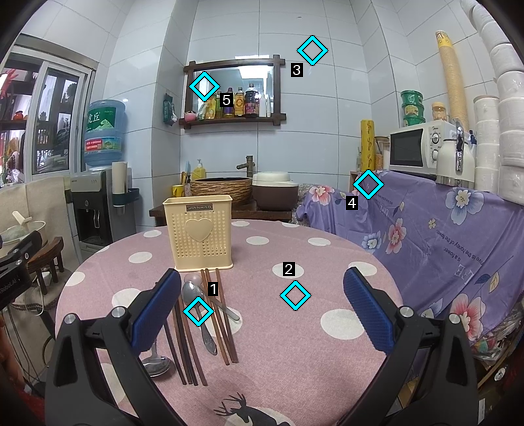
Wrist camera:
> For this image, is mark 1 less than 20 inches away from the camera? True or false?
True.
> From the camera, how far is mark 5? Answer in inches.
51.2 inches.
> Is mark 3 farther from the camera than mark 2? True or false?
True.
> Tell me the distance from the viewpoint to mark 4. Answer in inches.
43.4 inches.
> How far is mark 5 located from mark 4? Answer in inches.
54.2 inches.
